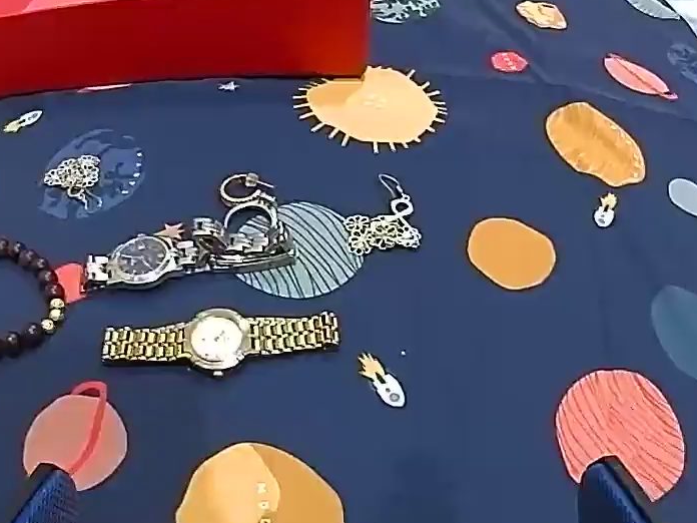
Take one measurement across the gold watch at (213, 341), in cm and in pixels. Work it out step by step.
Physical span ~ 7.9 cm
Endpoints: (103, 341), (338, 341)
Span in pixels = 338 - 103 = 235 px
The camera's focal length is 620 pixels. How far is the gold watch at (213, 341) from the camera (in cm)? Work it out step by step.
Distance = focal length * physical span / span in pixels = 620 * 7.9 / 235 = 20.8 cm
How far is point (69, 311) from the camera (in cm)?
21.1
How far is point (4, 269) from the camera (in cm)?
22.3
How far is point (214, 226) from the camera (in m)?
0.219
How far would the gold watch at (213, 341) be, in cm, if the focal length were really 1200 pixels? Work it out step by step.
Distance = focal length * physical span / span in pixels = 1200 * 7.9 / 235 = 40.3 cm
